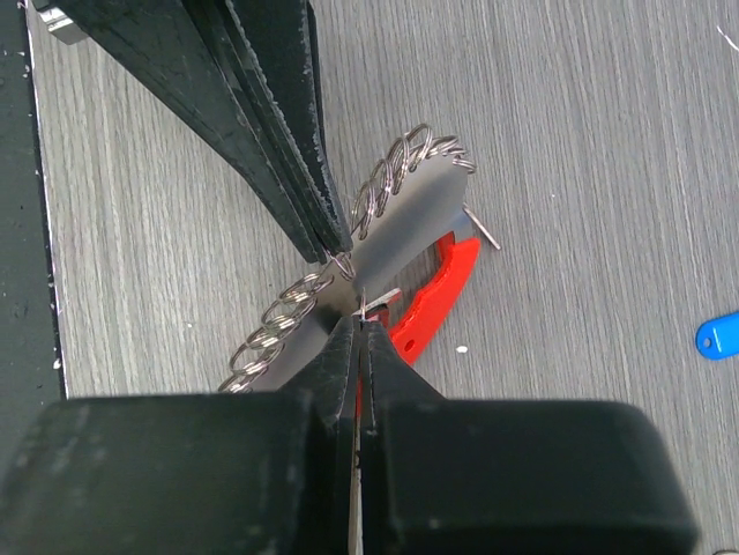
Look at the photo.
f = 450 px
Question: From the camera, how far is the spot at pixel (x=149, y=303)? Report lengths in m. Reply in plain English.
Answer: The spot at pixel (x=149, y=303) appears at a camera distance of 0.210 m.

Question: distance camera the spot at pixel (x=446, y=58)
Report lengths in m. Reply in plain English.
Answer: The range from the camera to the spot at pixel (x=446, y=58) is 0.236 m.

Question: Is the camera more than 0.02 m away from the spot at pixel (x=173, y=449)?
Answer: Yes

